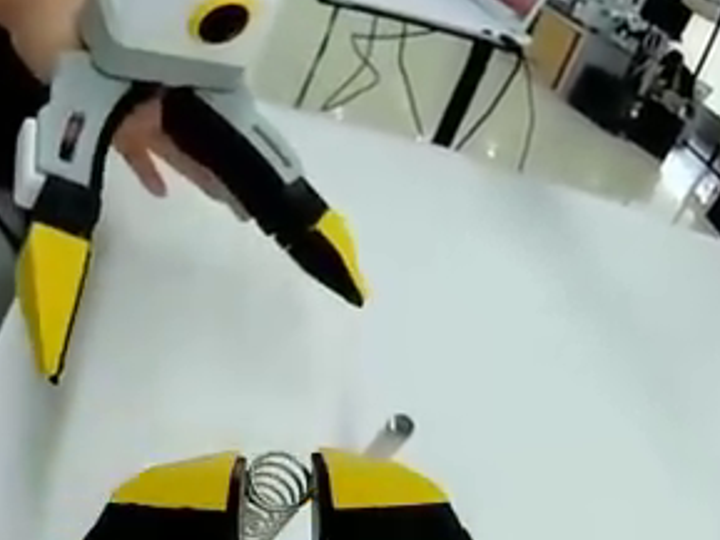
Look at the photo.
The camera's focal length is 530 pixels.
Which of the surface at (200,357) or the surface at (467,314) is the shorter distance from the camera?
the surface at (200,357)
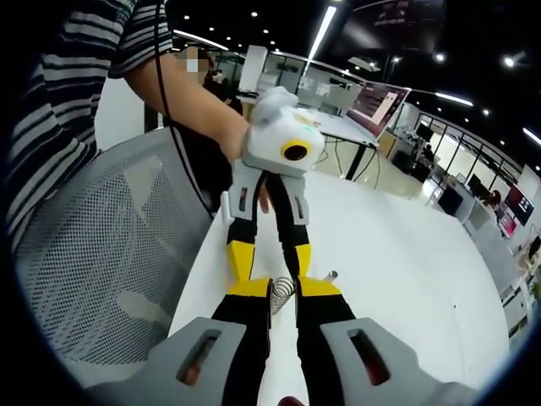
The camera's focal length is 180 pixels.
Which of the surface at (317,92) or the surface at (267,254) is the shorter distance from the camera?
the surface at (267,254)
